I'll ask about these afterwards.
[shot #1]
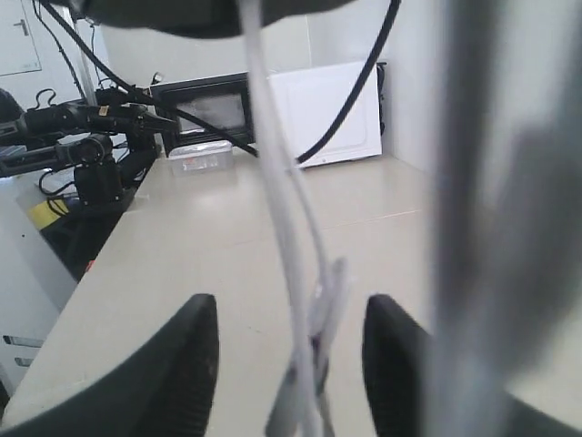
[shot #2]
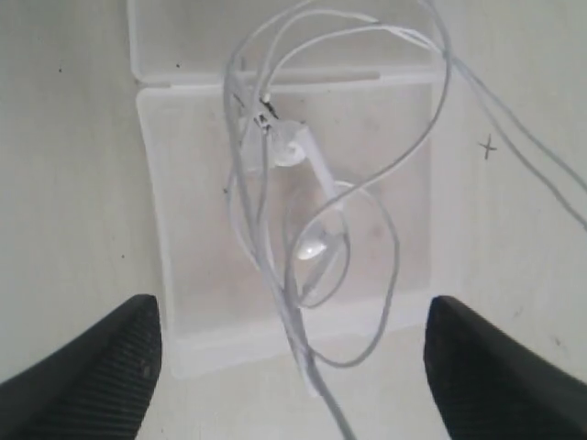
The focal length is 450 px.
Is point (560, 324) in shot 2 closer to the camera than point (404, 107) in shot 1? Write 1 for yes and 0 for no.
1
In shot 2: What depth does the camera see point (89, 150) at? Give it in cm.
roughly 14.3 cm
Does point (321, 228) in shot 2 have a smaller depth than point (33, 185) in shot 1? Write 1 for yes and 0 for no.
1
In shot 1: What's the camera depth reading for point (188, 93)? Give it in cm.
roughly 155.3 cm
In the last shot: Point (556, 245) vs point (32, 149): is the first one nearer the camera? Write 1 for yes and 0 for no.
0
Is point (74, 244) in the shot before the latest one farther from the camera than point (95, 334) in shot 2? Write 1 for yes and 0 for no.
1
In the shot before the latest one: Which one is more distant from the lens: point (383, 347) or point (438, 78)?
point (438, 78)
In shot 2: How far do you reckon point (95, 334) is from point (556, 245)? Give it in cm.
roughly 19.9 cm
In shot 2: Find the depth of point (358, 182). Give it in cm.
roughly 17.2 cm
